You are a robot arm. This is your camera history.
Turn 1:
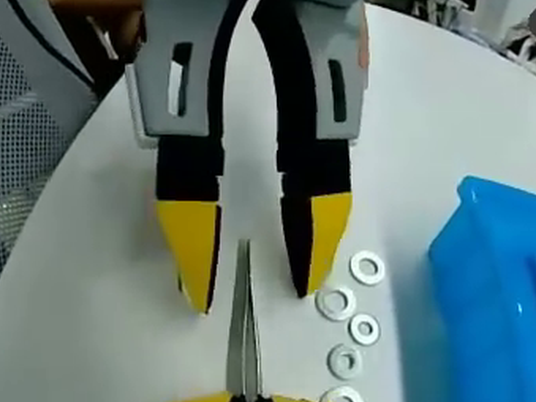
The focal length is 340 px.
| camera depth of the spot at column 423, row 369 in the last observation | 130 mm |
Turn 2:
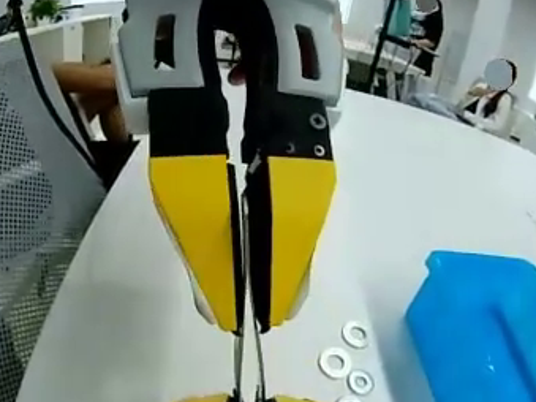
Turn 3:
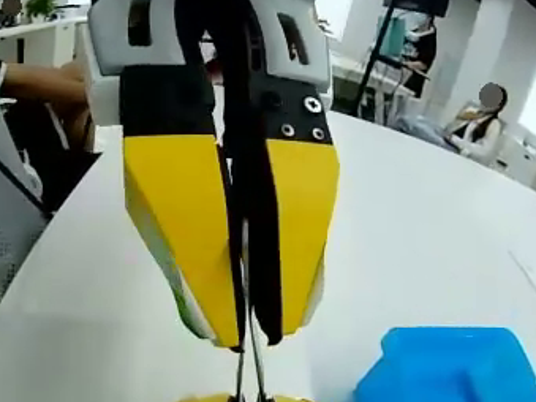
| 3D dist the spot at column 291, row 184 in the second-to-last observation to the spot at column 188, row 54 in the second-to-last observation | 50 mm |
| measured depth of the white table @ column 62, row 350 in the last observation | 147 mm |
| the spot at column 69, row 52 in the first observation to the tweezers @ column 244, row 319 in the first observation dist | 233 mm |
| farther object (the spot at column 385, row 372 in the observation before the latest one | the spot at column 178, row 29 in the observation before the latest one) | the spot at column 385, row 372 in the observation before the latest one |
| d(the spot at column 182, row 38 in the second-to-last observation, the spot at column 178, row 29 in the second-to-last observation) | 5 mm |
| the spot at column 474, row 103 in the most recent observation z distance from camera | 2194 mm |
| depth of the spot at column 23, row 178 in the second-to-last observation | 202 mm |
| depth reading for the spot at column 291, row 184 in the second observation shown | 91 mm |
